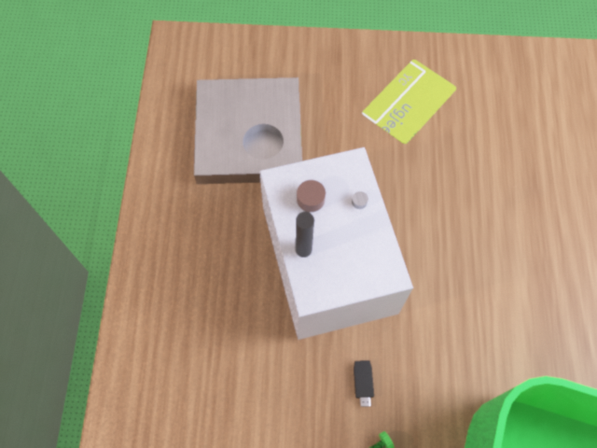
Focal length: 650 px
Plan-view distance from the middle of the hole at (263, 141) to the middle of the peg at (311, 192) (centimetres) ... 9.4
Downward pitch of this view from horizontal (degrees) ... 67
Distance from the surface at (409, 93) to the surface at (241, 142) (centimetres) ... 17.6
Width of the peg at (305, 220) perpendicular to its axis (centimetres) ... 1.3
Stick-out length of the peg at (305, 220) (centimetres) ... 5.6
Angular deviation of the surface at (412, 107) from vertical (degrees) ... 90
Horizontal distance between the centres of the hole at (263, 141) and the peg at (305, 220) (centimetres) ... 13.2
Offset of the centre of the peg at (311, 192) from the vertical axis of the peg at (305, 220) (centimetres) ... 4.3
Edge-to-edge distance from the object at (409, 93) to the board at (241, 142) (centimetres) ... 6.1
